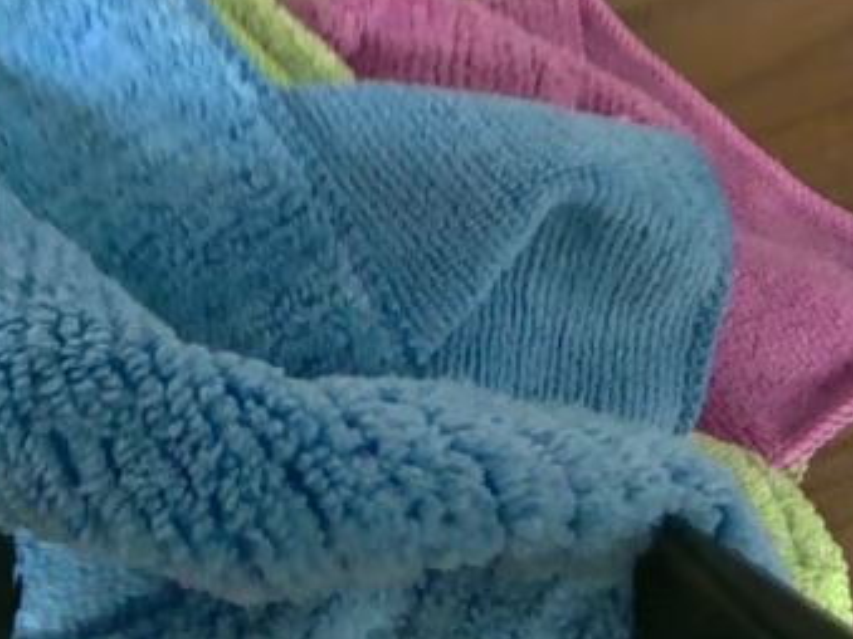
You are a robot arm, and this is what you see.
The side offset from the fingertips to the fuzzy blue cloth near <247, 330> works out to 0.011 metres left.
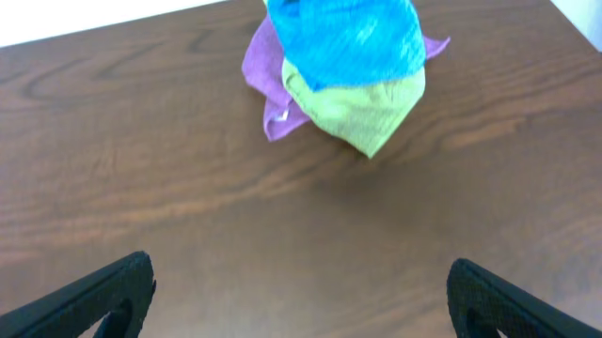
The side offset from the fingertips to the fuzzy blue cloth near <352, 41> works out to 0.054 metres right.
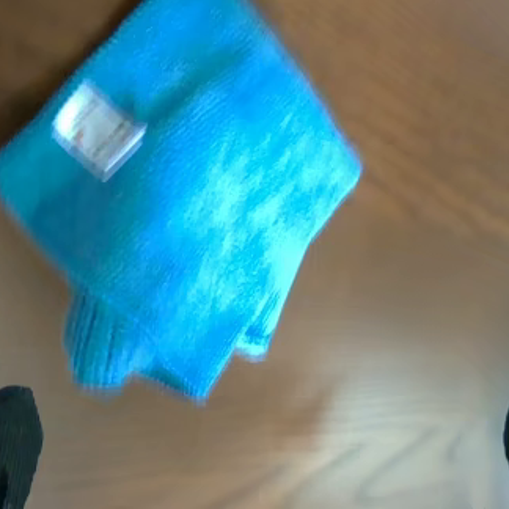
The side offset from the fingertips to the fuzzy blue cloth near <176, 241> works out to 0.032 metres left.
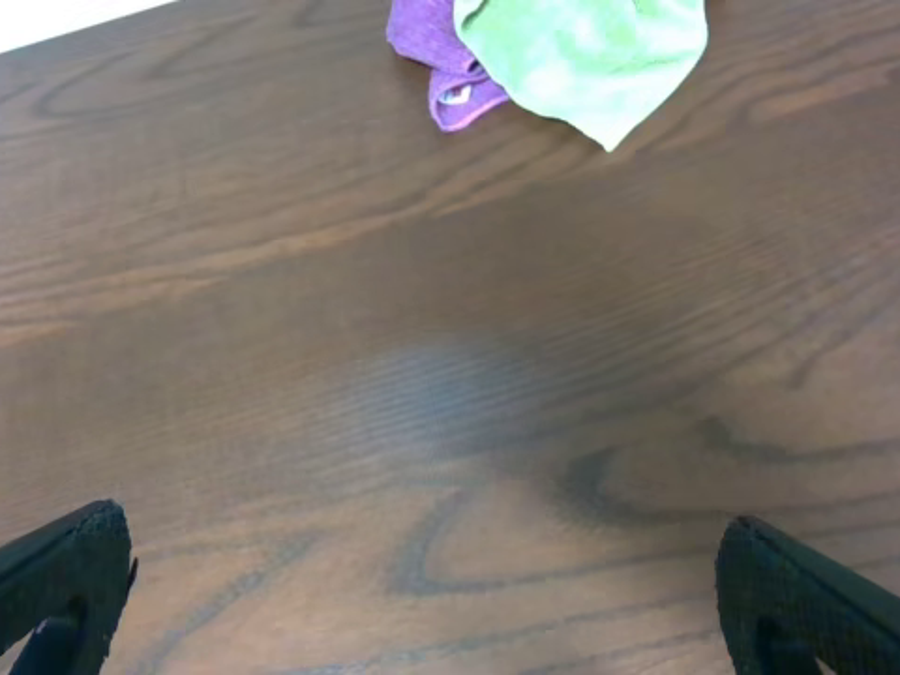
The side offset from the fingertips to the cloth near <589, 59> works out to 0.114 metres right.
